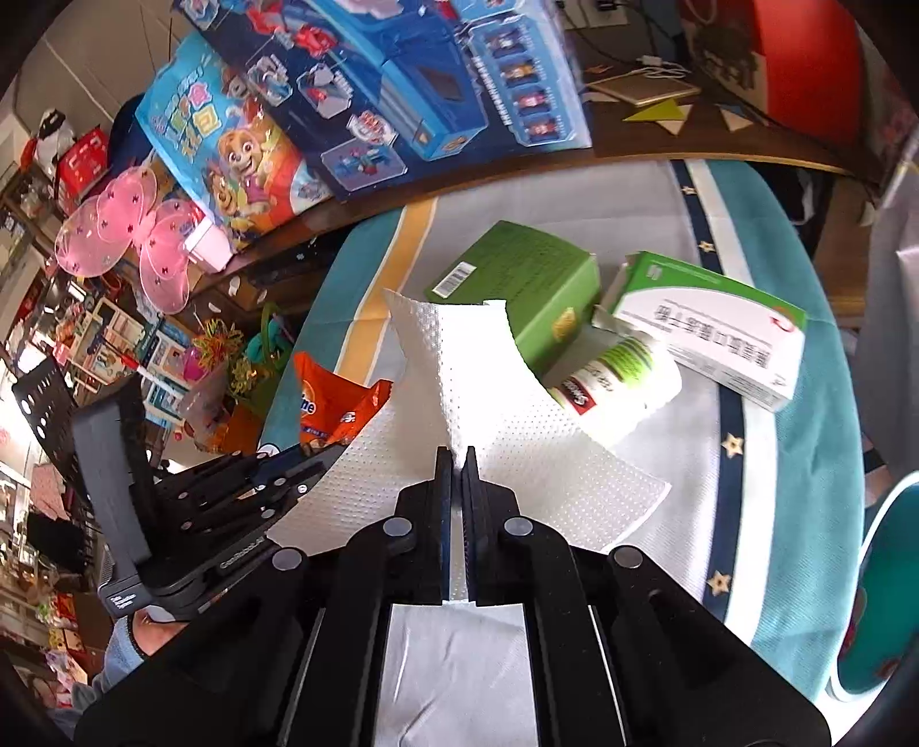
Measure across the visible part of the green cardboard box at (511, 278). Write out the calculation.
Real size ~ 10.8 cm
Edge pixels: (468, 248), (580, 326)
Size in the image = sqrt((580 - 468)**2 + (326 - 248)**2) = 136 px
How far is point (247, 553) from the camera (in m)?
0.119
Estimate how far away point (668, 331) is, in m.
0.202
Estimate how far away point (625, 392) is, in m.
0.190
